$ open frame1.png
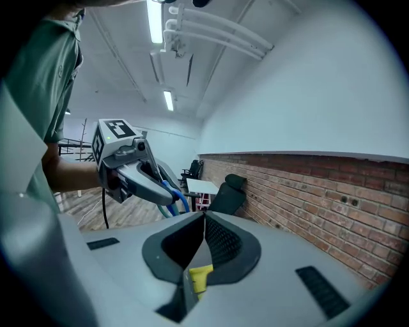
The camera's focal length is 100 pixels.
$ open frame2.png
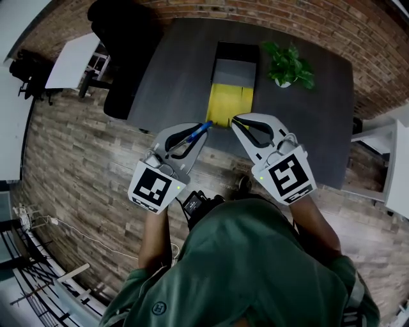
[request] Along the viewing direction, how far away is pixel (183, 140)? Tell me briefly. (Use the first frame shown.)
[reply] Looks like 421 cm.
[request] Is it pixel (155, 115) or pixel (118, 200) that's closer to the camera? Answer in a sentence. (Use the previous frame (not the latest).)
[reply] That's pixel (118, 200).
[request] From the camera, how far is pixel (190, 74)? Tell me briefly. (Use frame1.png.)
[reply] Approximately 182 cm.
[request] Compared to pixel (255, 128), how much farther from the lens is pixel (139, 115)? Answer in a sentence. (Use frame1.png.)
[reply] It's 277 cm deeper.
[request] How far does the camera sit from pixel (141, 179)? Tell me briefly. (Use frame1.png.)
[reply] Estimated at 13 cm.
